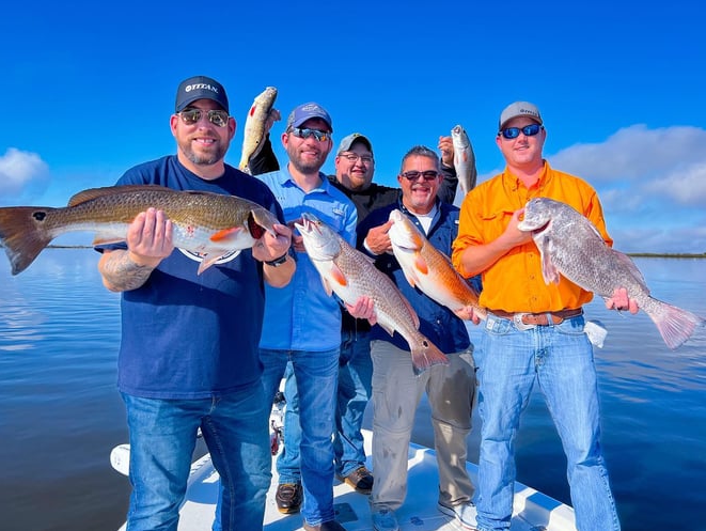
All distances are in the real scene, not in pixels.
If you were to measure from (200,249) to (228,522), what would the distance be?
6.26 ft

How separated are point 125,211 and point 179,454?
59.5 inches

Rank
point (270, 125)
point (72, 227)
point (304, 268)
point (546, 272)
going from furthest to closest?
point (270, 125), point (304, 268), point (546, 272), point (72, 227)

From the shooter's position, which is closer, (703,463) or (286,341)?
(286,341)

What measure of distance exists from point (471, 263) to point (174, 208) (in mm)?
2300

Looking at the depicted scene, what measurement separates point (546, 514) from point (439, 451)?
111 centimetres

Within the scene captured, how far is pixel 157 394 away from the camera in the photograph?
105 inches

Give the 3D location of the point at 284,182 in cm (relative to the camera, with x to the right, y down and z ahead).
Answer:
(-66, -81, 440)

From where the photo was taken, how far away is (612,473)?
271 inches

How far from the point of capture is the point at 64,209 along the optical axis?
2657 mm

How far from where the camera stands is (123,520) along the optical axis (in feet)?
18.0

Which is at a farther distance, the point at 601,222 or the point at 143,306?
the point at 601,222

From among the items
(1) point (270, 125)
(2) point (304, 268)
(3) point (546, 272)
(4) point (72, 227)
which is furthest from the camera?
(1) point (270, 125)

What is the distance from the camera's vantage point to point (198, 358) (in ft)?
9.07

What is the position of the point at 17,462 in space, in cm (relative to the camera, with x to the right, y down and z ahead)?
(-494, 290, 666)

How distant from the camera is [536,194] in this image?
378 centimetres

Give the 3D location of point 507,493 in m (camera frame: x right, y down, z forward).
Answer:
(1.22, 1.79, 3.56)

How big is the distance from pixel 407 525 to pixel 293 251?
273 cm

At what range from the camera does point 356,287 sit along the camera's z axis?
4.02m

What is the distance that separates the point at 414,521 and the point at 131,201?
367 cm

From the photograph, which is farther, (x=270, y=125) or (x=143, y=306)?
(x=270, y=125)

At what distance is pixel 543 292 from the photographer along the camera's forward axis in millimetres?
3508

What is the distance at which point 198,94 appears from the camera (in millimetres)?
2977
